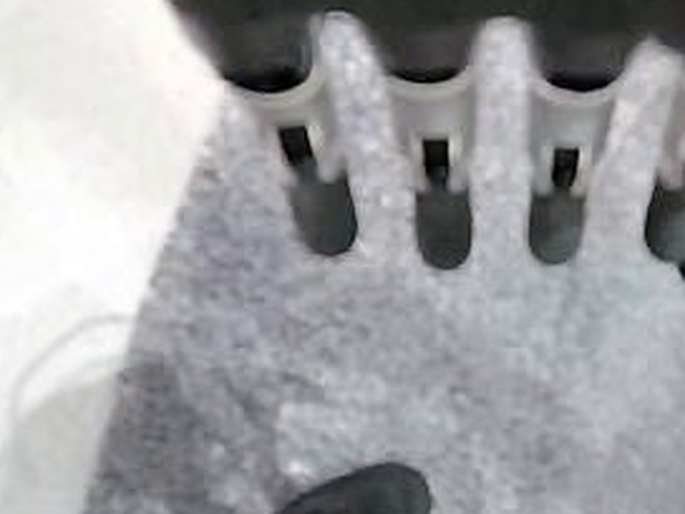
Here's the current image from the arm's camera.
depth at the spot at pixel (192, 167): 0.681 m.
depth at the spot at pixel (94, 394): 0.635 m.
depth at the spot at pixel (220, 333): 0.646 m.
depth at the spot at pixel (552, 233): 0.161 m.
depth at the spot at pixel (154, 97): 0.695 m.
